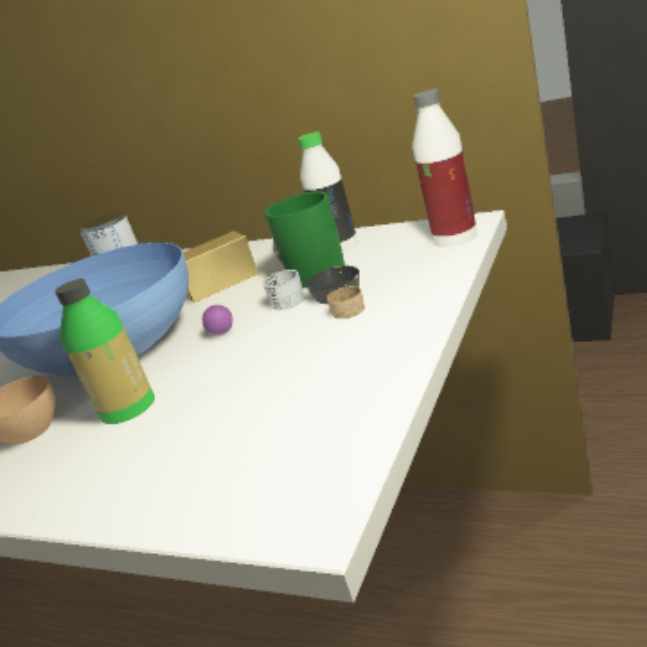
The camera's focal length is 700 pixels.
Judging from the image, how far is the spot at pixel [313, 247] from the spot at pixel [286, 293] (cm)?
7 cm

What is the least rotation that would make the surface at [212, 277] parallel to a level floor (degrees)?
90 degrees

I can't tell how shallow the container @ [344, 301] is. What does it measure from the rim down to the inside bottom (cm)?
2 cm

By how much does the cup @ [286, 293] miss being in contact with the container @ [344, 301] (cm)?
6 cm

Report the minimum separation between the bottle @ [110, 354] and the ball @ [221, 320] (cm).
10 cm

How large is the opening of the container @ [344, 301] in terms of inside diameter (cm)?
4 cm

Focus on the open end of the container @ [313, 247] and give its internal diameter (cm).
7 cm

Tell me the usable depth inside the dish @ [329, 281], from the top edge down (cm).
2 cm

